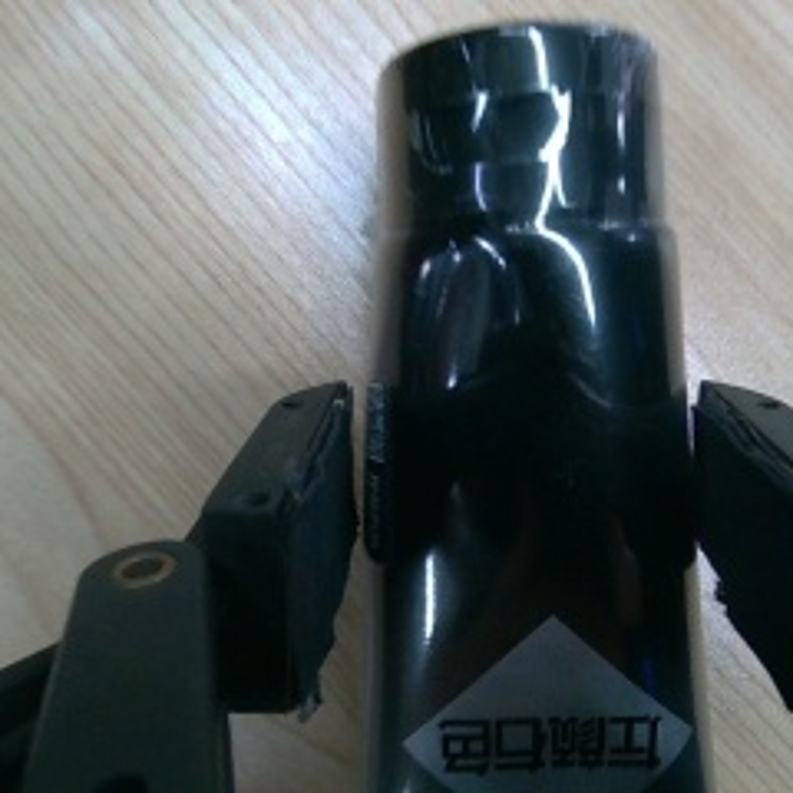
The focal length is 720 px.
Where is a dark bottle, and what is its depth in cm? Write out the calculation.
Position in the image: (527, 517)
Opposite edges: (371, 408), (685, 408)
Apparent size = 685 − 371 = 314 px
True size ≈ 3.8 cm
Depth = focal length × true size ÷ apparent size = 720 × 3.8 ÷ 314 = 8.7 cm
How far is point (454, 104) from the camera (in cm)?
8.0
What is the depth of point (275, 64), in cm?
11.3
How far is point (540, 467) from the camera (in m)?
0.079
